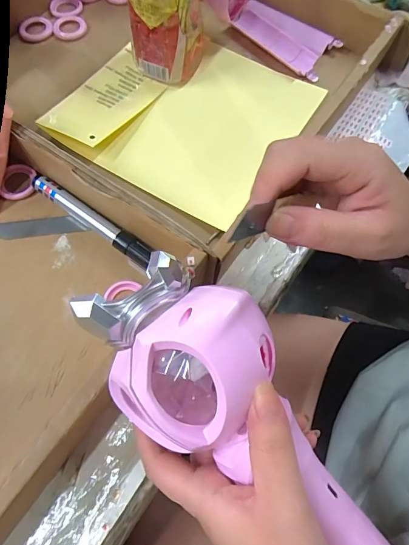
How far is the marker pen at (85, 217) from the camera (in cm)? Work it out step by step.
Edges: (34, 177), (149, 260)
True span parallel to the image plane: about 12.5 cm
Span in the image = sqrt((149 - 34)^2 + (260 - 177)^2) = 142 px
Focal length: about 370 px
Distance from the camera = focal length * true span / span in the image = 370 * 12.5 / 142 = 32.6 cm
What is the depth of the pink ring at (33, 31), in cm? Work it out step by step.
Edges: (18, 29), (53, 29)
True span parallel to the image plane: about 4.0 cm
Span in the image = 53 - 18 = 35 px
Distance from the camera = focal length * true span / span in the image = 370 * 4.0 / 35 = 42.3 cm
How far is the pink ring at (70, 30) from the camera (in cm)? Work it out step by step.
Edges: (52, 28), (87, 28)
True span parallel to the image plane: about 4.0 cm
Span in the image = 87 - 52 = 35 px
Distance from the camera = focal length * true span / span in the image = 370 * 4.0 / 35 = 42.3 cm
